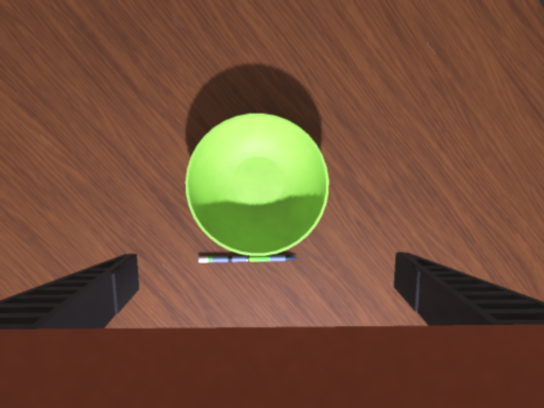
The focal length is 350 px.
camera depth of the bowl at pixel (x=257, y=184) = 49 cm
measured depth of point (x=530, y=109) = 48 cm
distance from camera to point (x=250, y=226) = 48 cm
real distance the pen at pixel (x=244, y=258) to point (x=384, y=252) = 20 cm
